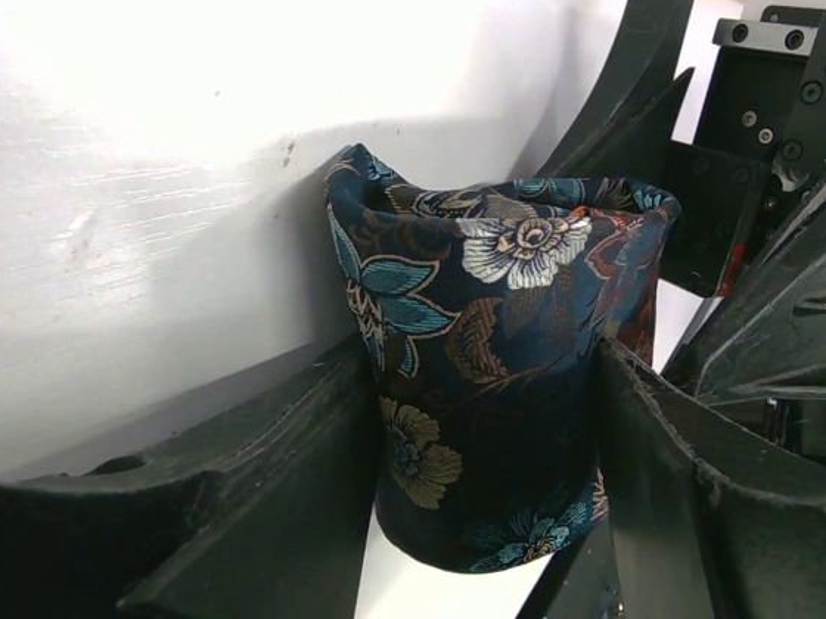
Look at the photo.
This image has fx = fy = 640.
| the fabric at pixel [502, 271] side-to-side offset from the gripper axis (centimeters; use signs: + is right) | +0.4 |
